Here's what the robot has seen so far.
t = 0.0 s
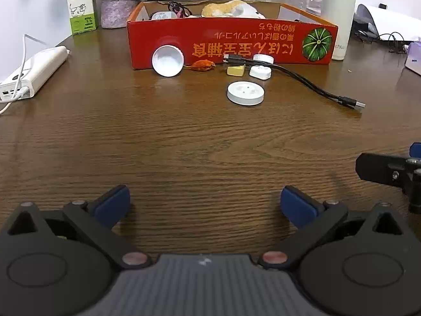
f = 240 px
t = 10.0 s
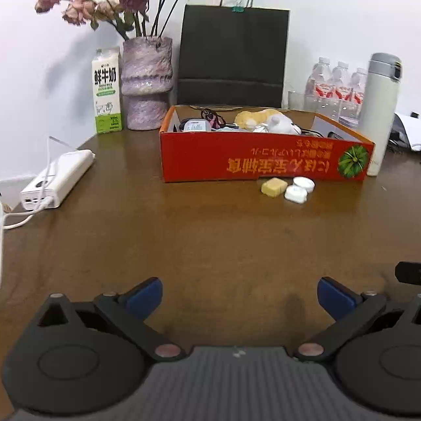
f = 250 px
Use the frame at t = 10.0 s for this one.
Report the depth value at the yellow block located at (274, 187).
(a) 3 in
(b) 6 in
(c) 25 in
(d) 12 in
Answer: d
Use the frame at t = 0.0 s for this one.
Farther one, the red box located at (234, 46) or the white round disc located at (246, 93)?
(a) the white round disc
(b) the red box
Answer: b
